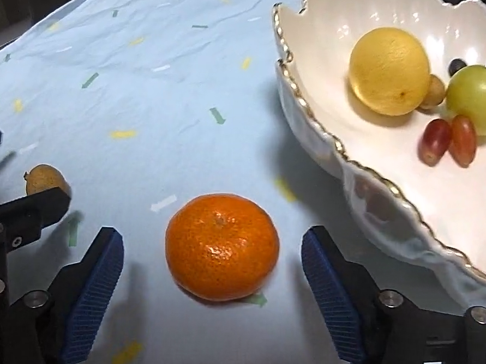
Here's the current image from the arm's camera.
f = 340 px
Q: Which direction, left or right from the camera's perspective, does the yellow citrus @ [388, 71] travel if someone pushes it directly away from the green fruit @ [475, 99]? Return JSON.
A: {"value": "left"}
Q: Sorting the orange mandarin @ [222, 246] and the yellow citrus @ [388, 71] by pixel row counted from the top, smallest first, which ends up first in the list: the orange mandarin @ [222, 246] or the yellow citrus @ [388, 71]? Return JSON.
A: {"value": "the yellow citrus"}
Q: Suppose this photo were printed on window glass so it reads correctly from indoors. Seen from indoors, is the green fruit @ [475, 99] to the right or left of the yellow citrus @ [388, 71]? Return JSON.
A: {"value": "right"}
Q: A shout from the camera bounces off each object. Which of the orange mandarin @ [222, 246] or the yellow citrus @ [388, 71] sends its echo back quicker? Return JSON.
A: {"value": "the orange mandarin"}
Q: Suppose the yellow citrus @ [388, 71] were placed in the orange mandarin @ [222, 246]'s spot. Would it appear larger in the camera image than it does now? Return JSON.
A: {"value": "yes"}
